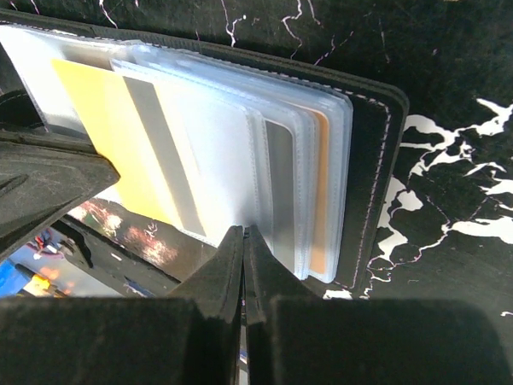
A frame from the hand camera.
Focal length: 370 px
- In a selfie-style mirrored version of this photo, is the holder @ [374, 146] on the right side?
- No
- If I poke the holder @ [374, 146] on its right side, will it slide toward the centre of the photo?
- Yes
